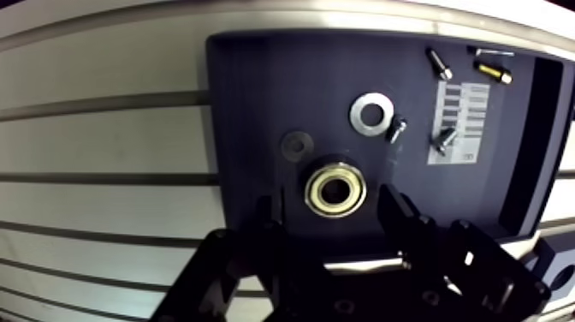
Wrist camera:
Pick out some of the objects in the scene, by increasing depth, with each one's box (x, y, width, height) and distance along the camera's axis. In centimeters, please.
1. yellow brass bolt: [477, 63, 36, 21]; 14.5 cm
2. silver metal bolt: [426, 48, 27, 33]; 14.8 cm
3. silver metal washer: [349, 92, 45, 45]; 16.1 cm
4. silver metal bolt: [389, 118, 18, 26]; 16.3 cm
5. dark blue plastic tray: [206, 30, 367, 230]; 16.5 cm
6. silver metal bolt: [432, 127, 25, 29]; 16.7 cm

